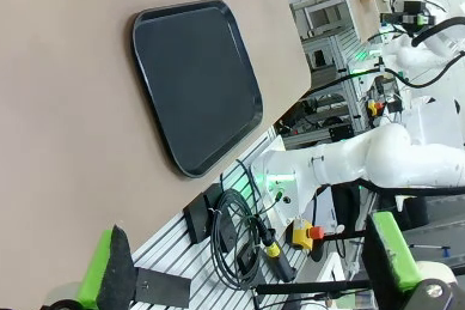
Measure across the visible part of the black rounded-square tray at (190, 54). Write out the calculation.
Physical span ≈ 26.4 cm
Opposite edges: (173, 6), (225, 153)
Span in the image = sqrt((225 - 173)^2 + (153 - 6)^2) = 156 px
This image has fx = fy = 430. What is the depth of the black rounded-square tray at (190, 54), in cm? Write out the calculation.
Depth = focal length * physical span / span in the image = 430 * 26.4 / 156 = 72.8 cm
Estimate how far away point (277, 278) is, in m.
1.114
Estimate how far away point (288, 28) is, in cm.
118.2
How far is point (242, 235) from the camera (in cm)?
101.0
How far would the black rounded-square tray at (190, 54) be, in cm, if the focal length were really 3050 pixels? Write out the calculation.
Depth = focal length * physical span / span in the image = 3050 * 26.4 / 156 = 516.2 cm
